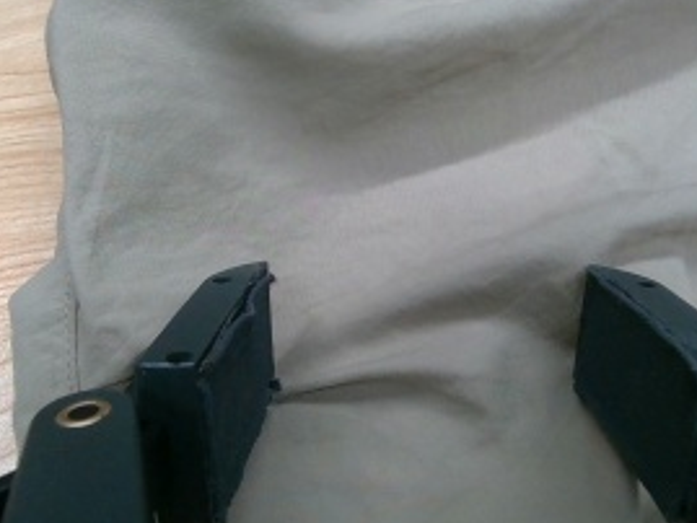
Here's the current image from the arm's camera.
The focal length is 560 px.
<question>Now determine: the spot at (415, 480) or the spot at (252, 34), which is farther from the camera?</question>
<answer>The spot at (252, 34).</answer>
<question>Distance of the cloth at (470, 130) relative to the spot at (257, 84)?</question>
<answer>5.0 centimeters.</answer>
<question>What's the camera's distance to the cloth at (470, 130)?</question>
<answer>12.5 centimeters.</answer>
<question>Roughly how far is the spot at (542, 130) from the spot at (630, 431) in the actual scene?</question>
<answer>7.2 centimeters.</answer>
<question>Work out how far the spot at (630, 431) is from the camera's viewpoint.</question>
<answer>7.8 centimeters.</answer>
<question>Does the gap between the lens and the spot at (542, 130) exceed 10 centimeters?</question>
<answer>Yes.</answer>
